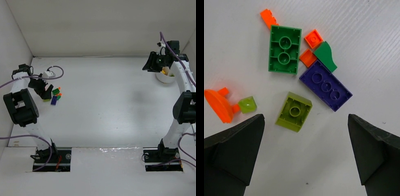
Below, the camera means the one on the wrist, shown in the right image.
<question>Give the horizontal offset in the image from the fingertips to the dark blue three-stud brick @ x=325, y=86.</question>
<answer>Maybe 0.024 meters right.</answer>
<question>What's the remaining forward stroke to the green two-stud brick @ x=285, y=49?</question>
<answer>Close to 0.070 meters.</answer>
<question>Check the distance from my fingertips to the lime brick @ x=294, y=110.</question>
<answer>It's 0.053 meters.</answer>
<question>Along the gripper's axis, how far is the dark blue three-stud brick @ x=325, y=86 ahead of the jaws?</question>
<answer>0.059 meters or so.</answer>
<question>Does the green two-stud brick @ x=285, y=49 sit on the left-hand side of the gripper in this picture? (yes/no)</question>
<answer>Yes</answer>
